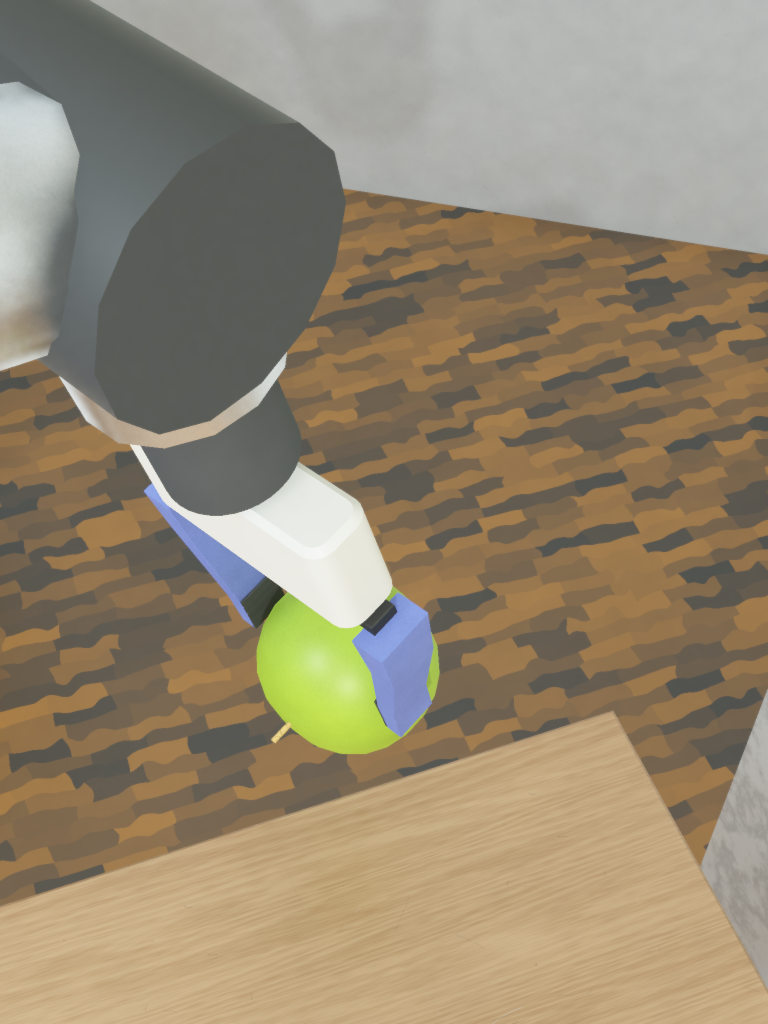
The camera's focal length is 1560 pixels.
Between pixel (652, 343) and pixel (166, 642), the one closer to the camera is pixel (166, 642).
In camera coordinates, pixel (54, 188) has a depth of thirty-nine centimetres.
Pixel (257, 613) appears at a camera distance of sixty-eight centimetres.
The picture puts pixel (194, 448) at a depth of fifty centimetres.
For pixel (645, 420) versus pixel (408, 687), the deeper object is pixel (645, 420).
